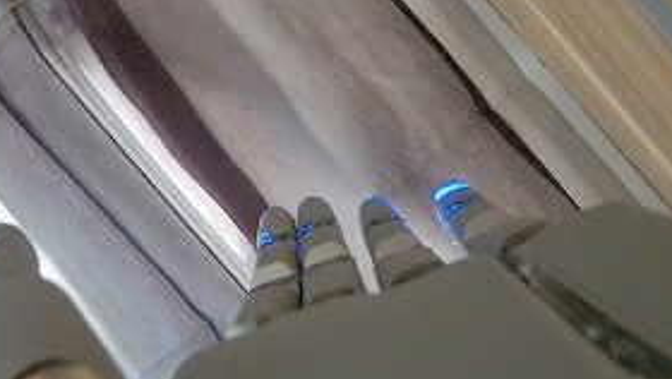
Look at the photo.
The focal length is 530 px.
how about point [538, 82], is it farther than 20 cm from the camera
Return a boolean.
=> true
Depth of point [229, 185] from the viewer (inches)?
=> 15.0
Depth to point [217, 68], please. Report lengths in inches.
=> 14.8
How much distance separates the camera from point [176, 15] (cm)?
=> 38.2
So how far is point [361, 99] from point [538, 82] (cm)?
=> 12.5
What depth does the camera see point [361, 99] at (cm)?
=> 38.7
